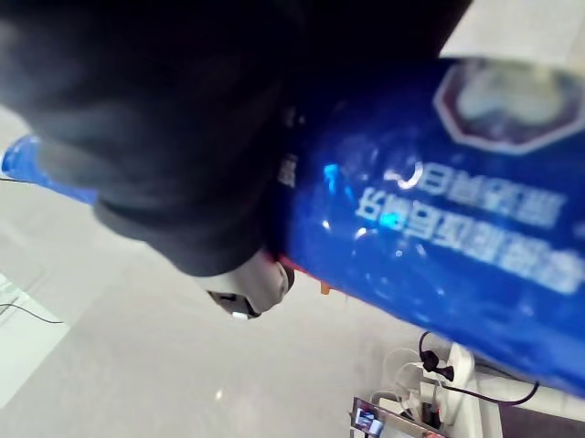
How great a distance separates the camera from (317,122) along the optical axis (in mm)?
71

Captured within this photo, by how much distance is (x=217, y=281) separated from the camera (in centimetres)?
8.6

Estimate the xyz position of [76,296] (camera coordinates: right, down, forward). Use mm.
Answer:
(-785, 254, 1052)

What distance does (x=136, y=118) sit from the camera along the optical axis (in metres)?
0.047

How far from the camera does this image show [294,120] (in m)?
0.073

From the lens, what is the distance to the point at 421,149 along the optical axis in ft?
0.198

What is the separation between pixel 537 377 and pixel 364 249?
0.149 feet

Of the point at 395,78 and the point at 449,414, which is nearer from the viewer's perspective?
the point at 395,78

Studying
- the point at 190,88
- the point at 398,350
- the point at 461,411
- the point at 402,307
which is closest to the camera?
the point at 190,88

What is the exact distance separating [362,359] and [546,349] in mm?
859

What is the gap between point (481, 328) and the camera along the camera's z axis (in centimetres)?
6.0

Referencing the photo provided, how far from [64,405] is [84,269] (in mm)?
552

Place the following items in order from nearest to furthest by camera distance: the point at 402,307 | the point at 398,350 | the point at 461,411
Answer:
the point at 402,307 → the point at 461,411 → the point at 398,350

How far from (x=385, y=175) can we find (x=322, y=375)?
99.7 centimetres

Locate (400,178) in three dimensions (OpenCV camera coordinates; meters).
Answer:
(0.026, -0.011, 0.062)

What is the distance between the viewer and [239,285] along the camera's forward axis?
89 mm

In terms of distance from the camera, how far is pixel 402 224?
6.3 cm

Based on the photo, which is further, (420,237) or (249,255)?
(249,255)

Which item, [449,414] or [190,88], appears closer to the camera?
[190,88]

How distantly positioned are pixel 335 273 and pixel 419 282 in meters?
0.022

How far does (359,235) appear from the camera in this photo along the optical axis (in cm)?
6.9

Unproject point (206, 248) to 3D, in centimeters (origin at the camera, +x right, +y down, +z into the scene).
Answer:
(-2.1, 0.5, 7.4)
